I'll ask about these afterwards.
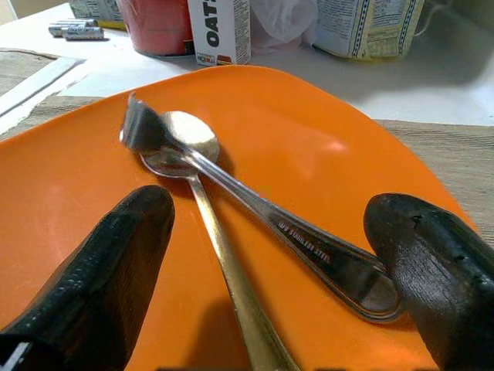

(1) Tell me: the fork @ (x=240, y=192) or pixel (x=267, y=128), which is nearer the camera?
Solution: The fork @ (x=240, y=192).
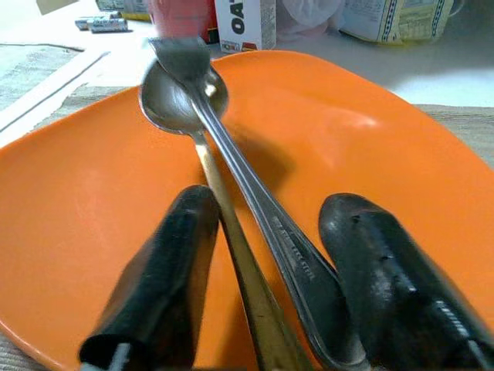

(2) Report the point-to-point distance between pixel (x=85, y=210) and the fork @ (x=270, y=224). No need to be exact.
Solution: About 8 cm.
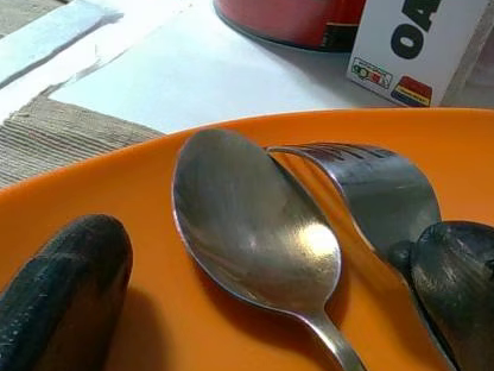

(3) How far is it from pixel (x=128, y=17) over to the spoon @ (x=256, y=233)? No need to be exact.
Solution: About 17 cm.
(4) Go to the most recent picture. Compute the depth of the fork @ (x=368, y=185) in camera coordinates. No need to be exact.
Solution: About 12 cm.
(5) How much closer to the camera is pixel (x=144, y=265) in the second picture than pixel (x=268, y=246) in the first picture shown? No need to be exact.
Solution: 6 cm.
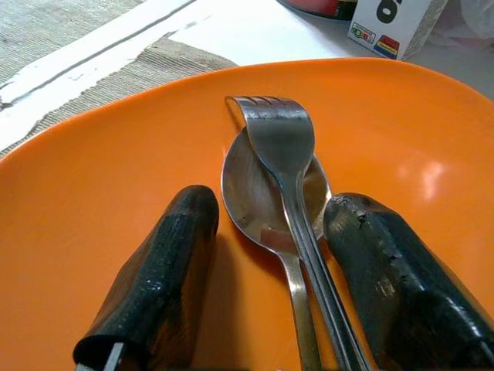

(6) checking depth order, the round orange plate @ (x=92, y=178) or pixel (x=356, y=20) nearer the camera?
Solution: The round orange plate @ (x=92, y=178).
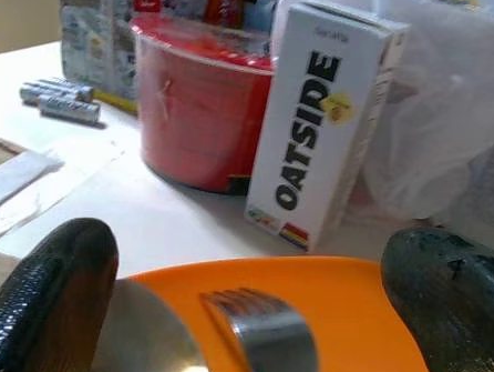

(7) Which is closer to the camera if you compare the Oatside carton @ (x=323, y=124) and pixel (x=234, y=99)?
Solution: The Oatside carton @ (x=323, y=124).
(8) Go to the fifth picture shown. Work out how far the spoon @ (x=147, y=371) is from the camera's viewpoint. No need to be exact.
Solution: About 14 cm.
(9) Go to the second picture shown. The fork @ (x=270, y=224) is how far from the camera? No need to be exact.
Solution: About 10 cm.
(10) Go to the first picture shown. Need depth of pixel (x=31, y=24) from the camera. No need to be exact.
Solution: About 41 cm.
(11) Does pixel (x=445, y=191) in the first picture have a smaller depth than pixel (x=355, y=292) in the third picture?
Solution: No.
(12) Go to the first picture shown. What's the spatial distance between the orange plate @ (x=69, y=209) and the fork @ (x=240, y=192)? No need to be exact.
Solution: About 8 cm.
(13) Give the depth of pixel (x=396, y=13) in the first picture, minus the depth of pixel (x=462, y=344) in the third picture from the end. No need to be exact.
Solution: 20 cm.
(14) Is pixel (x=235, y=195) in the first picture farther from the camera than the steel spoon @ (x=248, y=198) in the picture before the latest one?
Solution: Yes.
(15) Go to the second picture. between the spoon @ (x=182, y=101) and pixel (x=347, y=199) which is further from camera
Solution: The spoon @ (x=182, y=101).
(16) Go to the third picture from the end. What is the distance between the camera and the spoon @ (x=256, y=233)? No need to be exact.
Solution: About 11 cm.
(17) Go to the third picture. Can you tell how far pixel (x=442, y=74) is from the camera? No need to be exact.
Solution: About 19 cm.
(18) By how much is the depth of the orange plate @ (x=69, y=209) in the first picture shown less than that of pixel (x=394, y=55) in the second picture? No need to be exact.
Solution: 14 cm.
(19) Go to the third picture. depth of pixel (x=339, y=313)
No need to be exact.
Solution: About 11 cm.
